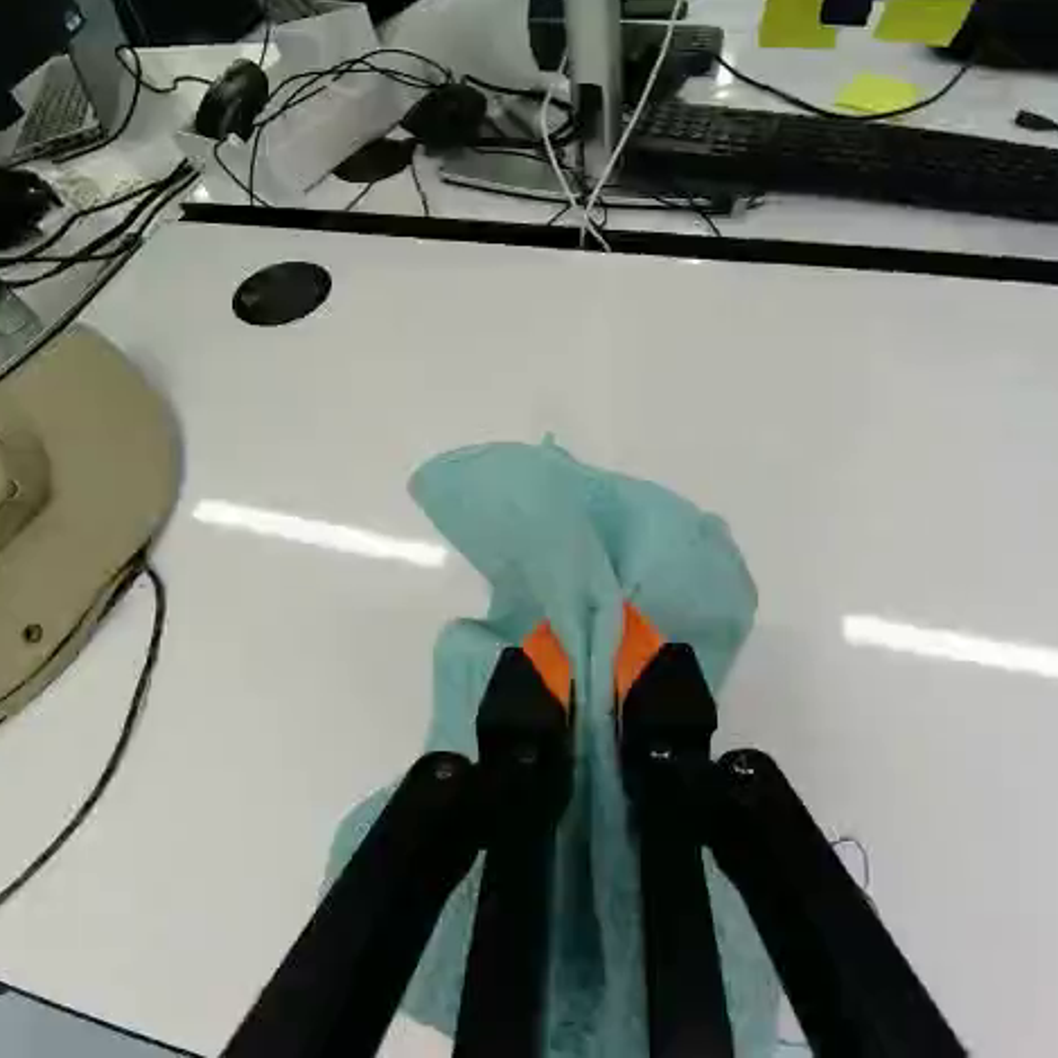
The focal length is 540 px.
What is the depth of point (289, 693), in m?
0.315
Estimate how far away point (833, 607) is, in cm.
32.6
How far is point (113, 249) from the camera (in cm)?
59.5
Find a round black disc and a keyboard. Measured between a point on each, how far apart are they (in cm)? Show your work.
Round black disc: pixel (280, 289), depth ~ 49.4 cm
Keyboard: pixel (874, 163), depth ~ 49.4 cm
Difference in the image plane ~ 56.3 cm
Depth difference = 49.4 - 49.4 = 0.0 cm
Total distance = sqrt(difference in the image plane**2 + depth difference**2) = sqrt(56.3**2 + 0.0**2) = 56.3 cm
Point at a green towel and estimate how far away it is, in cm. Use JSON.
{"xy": [589, 519], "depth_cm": 16.4}
